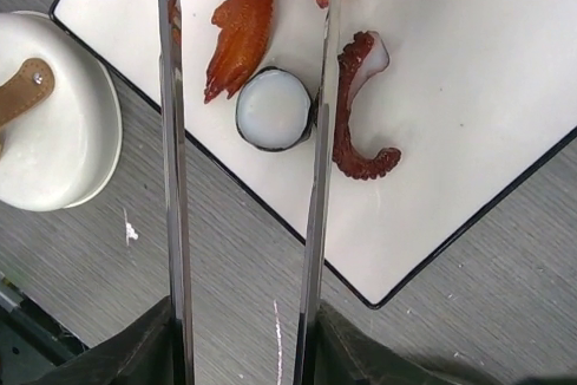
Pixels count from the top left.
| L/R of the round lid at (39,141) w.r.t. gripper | left |
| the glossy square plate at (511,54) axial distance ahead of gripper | 9.5 cm |
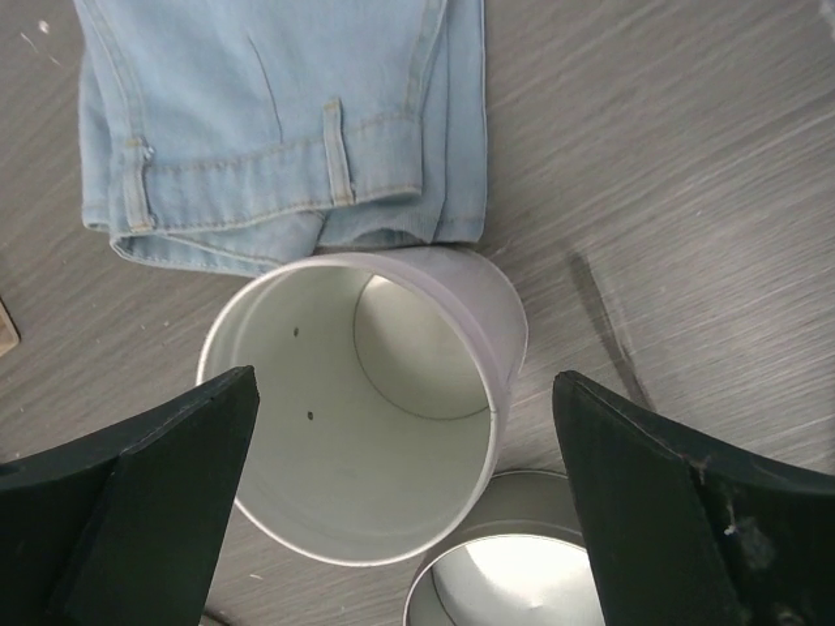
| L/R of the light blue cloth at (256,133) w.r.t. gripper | left |
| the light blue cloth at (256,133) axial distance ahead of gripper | 19.3 cm |
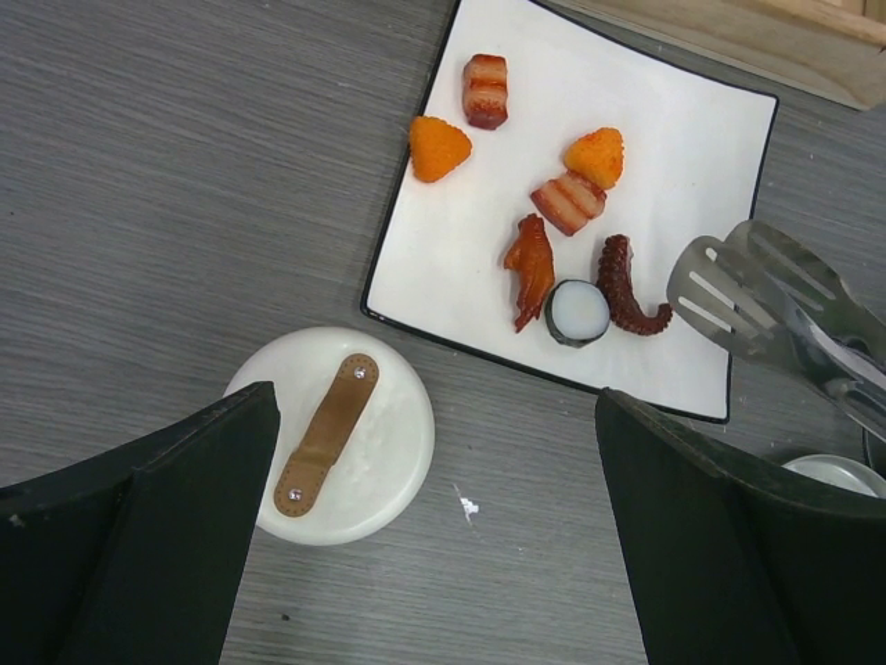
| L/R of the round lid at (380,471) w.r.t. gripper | left |
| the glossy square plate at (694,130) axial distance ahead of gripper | 23.3 cm |
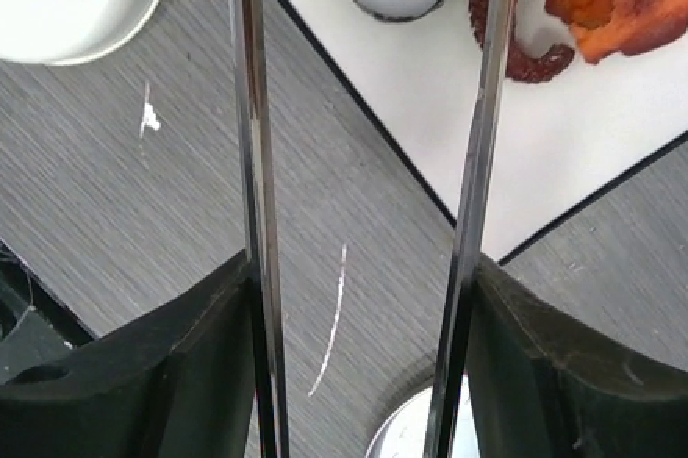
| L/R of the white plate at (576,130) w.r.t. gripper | right |
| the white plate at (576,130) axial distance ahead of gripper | 7.3 cm |
